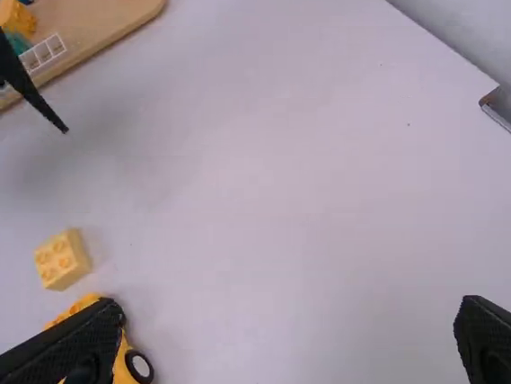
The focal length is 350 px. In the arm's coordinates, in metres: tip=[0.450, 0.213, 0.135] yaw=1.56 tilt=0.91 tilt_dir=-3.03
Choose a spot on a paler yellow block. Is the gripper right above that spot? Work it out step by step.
Paler yellow block: at (63, 261)
Where the gripper would land: (329, 342)
Gap right in the image ≈ -0.214 m
Gap up in the image ≈ 0.062 m
Image right, in the arm's axes = (cos(yaw), sin(yaw)) = (cos(1.56), sin(1.56)) = (0.011, 1.000)
Image up, in the arm's axes = (-sin(yaw), cos(yaw)) = (-1.000, 0.011)
Move = gap right · image right + gap up · image up = -0.214 · (0.011, 1.000) + 0.062 · (-1.000, 0.011) = (-0.064, -0.213) m
New position = tip + move = (0.450, 0.213) + (-0.064, -0.213) = (0.386, 0.000) m
Distance to move = √((-0.064)² + (-0.213)²) = 0.222 m
Lined up (within 0.02 m)? 0.222 ≥ 0.02, so no
